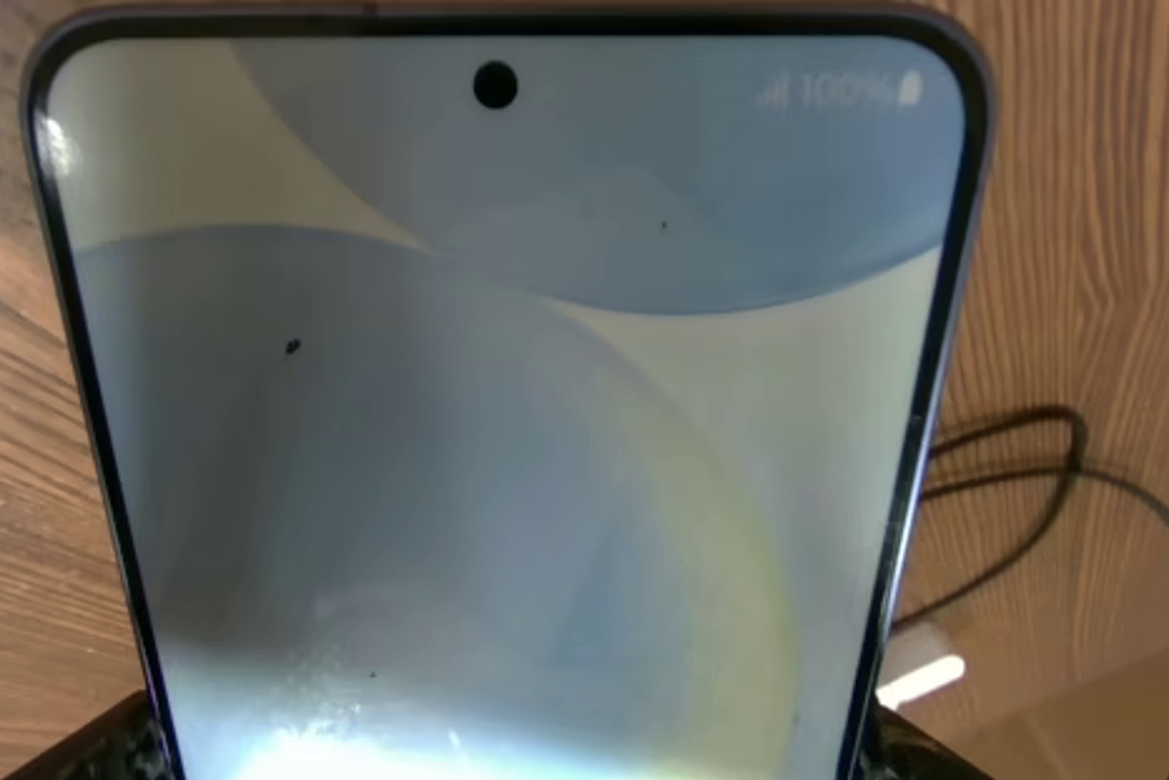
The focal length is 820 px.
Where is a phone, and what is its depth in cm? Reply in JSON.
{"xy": [507, 267], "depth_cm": 6.9}
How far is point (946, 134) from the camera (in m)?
0.062
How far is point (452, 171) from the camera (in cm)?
6.6
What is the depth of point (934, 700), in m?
0.630
